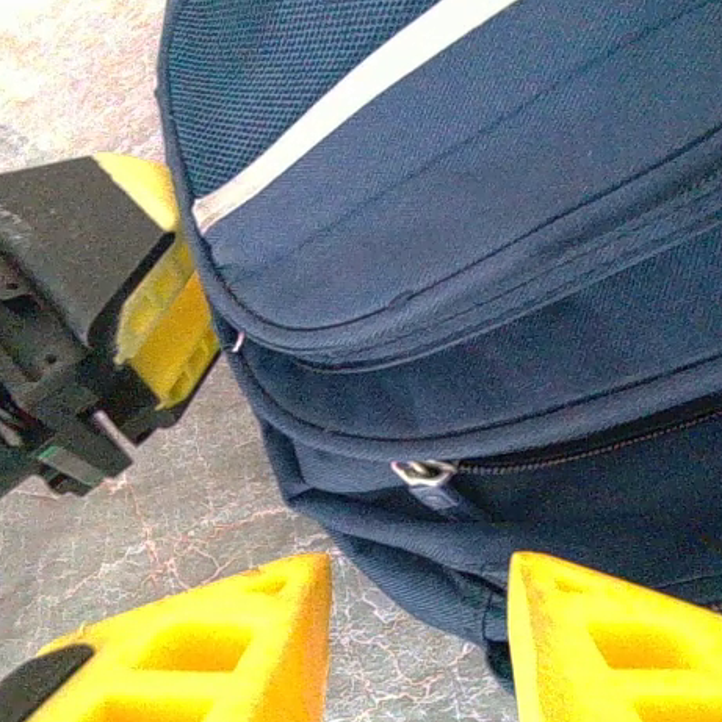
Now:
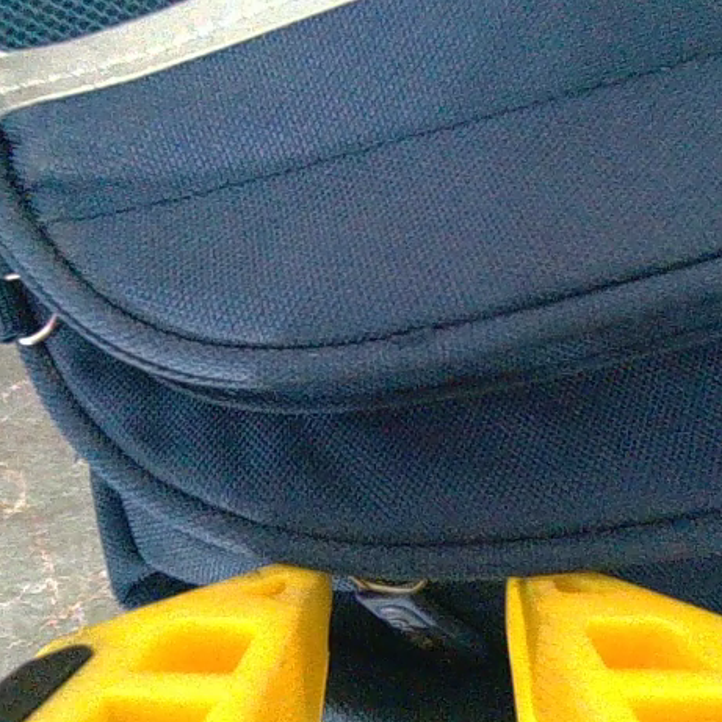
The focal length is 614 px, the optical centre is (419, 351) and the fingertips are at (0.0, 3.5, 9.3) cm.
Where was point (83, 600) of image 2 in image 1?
[176, 556]
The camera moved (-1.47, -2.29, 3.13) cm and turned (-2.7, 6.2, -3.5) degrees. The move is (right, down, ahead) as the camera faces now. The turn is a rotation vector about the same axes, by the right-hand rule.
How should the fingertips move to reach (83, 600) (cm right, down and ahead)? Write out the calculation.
In image 1: (176, 556)
Lens distortion: small
Corrected for the turn = (176, 556) rotated by (2.7, -6.2, 3.5) degrees = (88, 516)
Disparity in y = 516 - 600 = -84 px
Pixels from centre = 516 - 351 = 165 px
Depth = (focal length × move down - pixels from centre × move ahead) / disparity = (614 × (-2.29) - 165 × 3.13) / (-84) = (-1406.06 - 516.45) / (-84) = -1922.51 / (-84) = 22.9 cm
Right of the camera = (x - centre x) × depth / focal length = (83 - 419) × 22.9 / 614 = -12.5 cm
Down from the camera = (y - centre y) × depth / focal length = (600 - 351) × 22.9 / 614 = 9.3 cm
From the fingertips = (right, down, depth) - fingertips = (-12.5, 9.3, 22.9) - (0.0, 3.5, 9.3) = (-12.5, 5.8, 13.6) cm
If I closed now, would that point be between the fingertips? no
